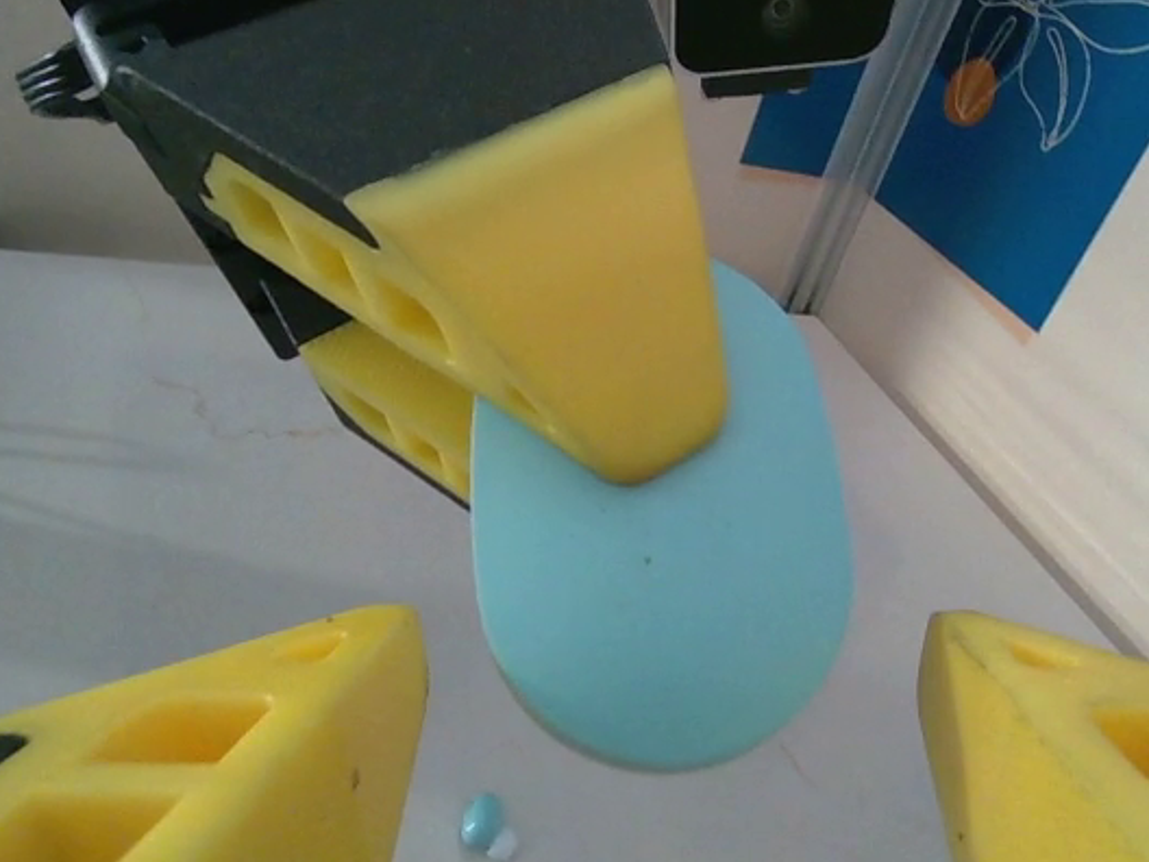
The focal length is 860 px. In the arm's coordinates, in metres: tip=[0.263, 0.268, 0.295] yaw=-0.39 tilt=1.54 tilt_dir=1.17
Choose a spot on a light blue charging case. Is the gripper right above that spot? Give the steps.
Light blue charging case: pixel (666, 630)
Where the gripper would land: (674, 649)
Offset right in the image ≈ -0.003 m
Offset up in the image ≈ -0.005 m (measured in the arm's xy plane; from this camera angle, the point appears above the landing spot)
Image right, in the arm's axes = (cos(yaw), sin(yaw)) = (cos(-0.39), sin(-0.39)) = (0.925, -0.380)
Image up, in the arm's axes = (-sin(yaw), cos(yaw)) = (0.380, 0.925)
Move = offset right · image right + offset up · image up = -0.003 · (0.925, -0.380) + (-0.005) · (0.380, 0.925) = (-0.005, -0.003) m
New position = tip + move = (0.263, 0.268) + (-0.005, -0.003) = (0.258, 0.265) m
Distance to move = √((-0.005)² + (-0.003)²) = 0.006 m
Lined up (within 0.02 m)? 0.006 < 0.02, so yes
